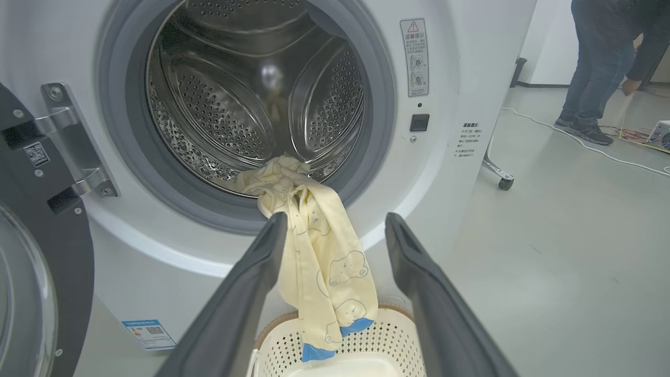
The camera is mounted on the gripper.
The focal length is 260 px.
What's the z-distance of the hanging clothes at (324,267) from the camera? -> 40.7 cm
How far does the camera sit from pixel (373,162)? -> 35.1 cm
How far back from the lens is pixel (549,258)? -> 76.4 cm
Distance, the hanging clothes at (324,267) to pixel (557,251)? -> 81.9 cm
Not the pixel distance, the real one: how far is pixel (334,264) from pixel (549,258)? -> 75.5 cm
